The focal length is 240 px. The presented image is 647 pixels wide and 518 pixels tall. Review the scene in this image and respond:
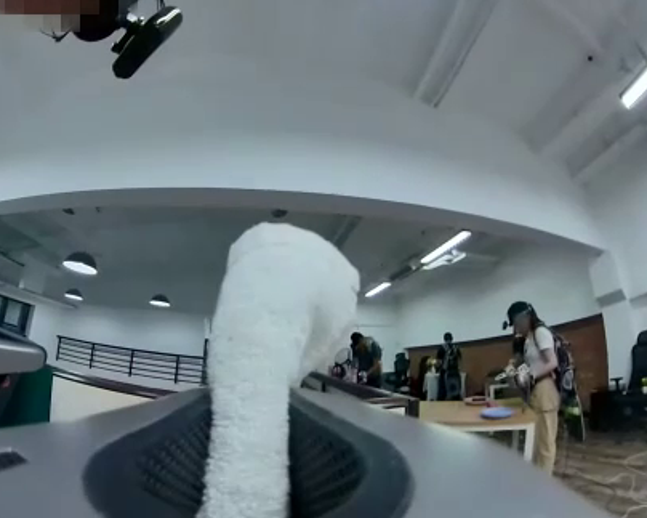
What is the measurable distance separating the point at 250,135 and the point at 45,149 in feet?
6.090

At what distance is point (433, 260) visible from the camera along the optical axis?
4.529 meters

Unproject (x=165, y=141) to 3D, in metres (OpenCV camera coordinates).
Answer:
(-1.080, -0.869, 1.384)

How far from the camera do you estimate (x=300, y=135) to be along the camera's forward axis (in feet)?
5.546

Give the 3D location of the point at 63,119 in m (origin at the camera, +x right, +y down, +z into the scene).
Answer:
(-2.259, -1.362, 1.201)

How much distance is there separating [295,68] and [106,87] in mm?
1852

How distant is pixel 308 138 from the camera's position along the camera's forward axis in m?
1.699

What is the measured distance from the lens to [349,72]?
2148mm

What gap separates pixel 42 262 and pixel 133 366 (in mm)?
3765

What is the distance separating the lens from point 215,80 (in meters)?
1.691

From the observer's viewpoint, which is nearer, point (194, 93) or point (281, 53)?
point (194, 93)

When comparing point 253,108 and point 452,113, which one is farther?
point 452,113

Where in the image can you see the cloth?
(258,401)

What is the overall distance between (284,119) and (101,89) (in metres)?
1.863

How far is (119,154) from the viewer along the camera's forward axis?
4.125 ft

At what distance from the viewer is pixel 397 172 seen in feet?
5.882

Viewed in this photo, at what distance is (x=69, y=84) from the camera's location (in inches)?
51.80

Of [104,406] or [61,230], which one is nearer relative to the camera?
[104,406]
